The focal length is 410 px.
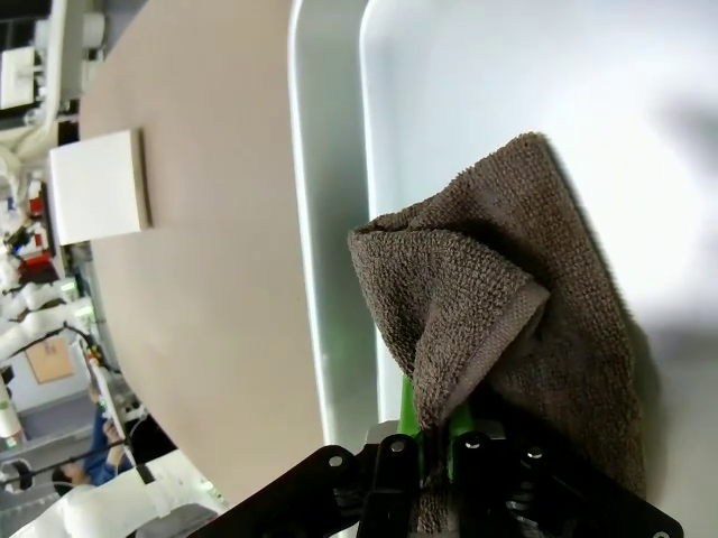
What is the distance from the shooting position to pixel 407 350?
135 millimetres

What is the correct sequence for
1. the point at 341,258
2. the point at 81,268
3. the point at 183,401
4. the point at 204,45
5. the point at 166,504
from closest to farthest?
the point at 341,258 < the point at 204,45 < the point at 183,401 < the point at 166,504 < the point at 81,268

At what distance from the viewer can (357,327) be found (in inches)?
6.97

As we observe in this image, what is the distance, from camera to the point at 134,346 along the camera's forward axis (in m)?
0.586

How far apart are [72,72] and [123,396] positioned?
171.8 cm

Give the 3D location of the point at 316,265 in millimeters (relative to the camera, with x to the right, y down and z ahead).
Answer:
(-15, -7, 165)

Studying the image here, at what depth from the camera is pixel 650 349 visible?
9.8 cm

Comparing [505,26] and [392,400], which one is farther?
[392,400]

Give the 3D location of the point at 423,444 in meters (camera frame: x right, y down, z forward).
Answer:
(0.020, 0.047, 0.111)

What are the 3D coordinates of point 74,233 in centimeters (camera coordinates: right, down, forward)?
(-29.1, -5.0, 35.7)

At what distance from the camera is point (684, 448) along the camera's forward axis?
0.298 feet

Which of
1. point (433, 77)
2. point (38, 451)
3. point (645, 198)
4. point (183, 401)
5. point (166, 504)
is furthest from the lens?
point (38, 451)

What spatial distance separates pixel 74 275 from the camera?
6.631 feet

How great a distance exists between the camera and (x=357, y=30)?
145 mm

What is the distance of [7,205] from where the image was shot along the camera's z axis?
400.9cm

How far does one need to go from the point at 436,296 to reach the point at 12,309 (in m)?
2.583

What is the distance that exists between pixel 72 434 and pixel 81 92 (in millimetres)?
4442

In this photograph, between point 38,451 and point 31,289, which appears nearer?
point 31,289

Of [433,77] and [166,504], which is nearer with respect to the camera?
[433,77]

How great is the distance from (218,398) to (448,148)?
0.303 metres

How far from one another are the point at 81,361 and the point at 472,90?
3.307 meters

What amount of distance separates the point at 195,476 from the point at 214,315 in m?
0.554

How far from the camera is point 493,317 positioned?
0.109 metres
